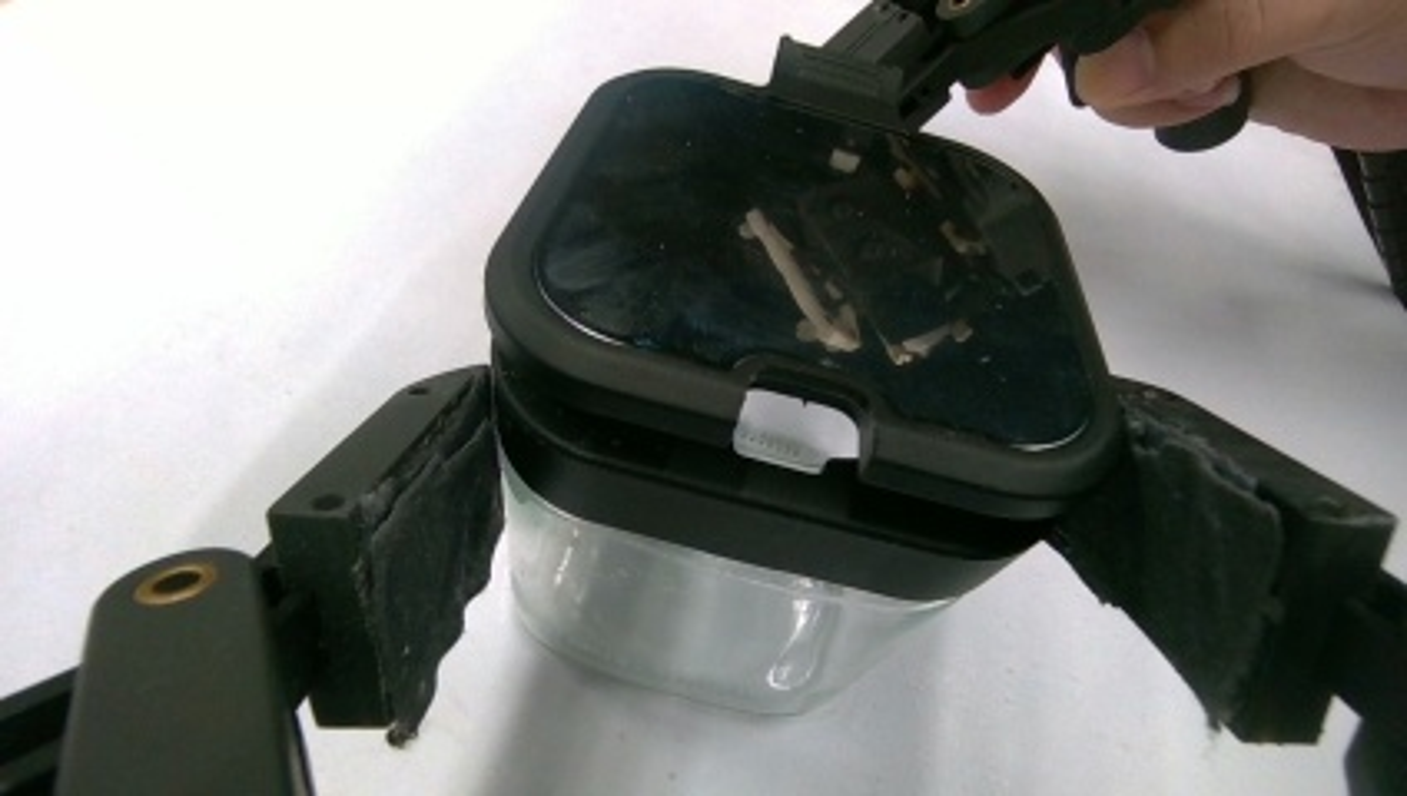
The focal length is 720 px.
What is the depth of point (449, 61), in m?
0.265
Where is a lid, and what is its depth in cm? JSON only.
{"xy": [758, 247], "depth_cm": 8.3}
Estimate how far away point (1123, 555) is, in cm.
8.2
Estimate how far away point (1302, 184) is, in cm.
32.4
